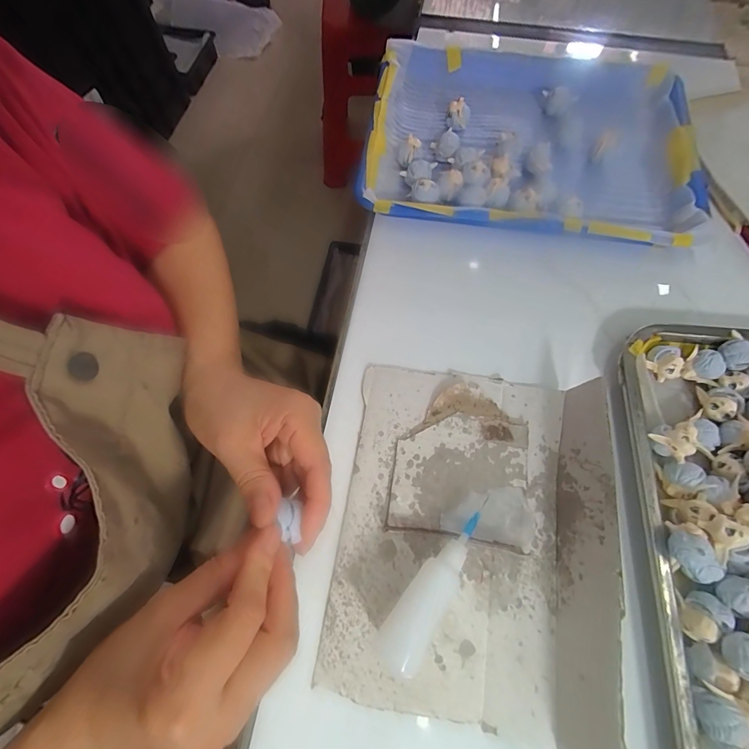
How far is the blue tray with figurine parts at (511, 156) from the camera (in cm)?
39.9
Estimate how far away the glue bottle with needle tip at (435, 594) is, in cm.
24.8
